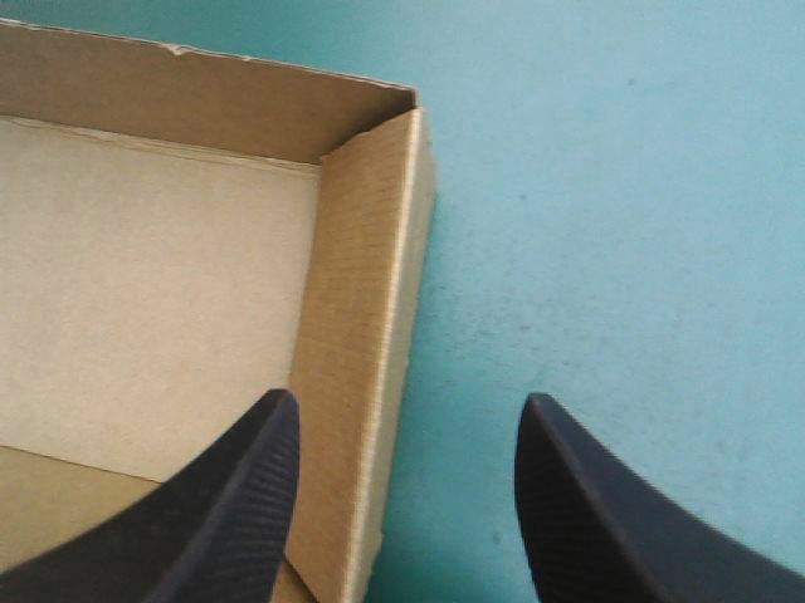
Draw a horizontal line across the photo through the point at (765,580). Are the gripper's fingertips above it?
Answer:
Yes.
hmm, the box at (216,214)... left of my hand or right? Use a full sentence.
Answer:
Relative to the gripper, the box at (216,214) is on the left.
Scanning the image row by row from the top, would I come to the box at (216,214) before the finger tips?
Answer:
Yes.
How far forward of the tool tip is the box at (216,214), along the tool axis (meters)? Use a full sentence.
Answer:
The forward offset of the box at (216,214) from the gripper's fingertips along the approach axis is 0.226 m.
